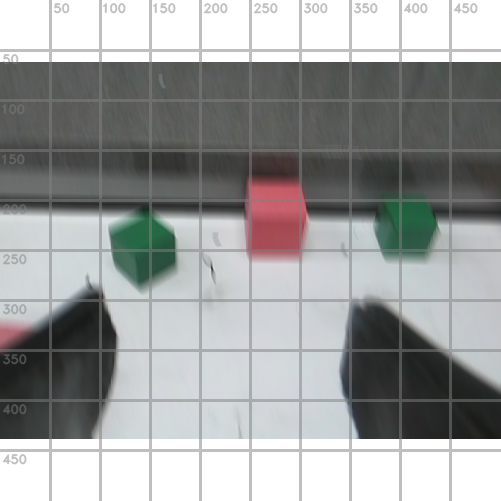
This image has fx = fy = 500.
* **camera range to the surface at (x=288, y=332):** 48.1 centimeters
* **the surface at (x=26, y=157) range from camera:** 53.0 centimeters
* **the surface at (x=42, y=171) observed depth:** 55.0 centimeters
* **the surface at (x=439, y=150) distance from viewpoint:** 55.9 centimeters
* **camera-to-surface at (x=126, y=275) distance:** 50.9 centimeters
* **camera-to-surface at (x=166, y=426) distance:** 40.7 centimeters
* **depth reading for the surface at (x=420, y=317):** 50.7 centimeters
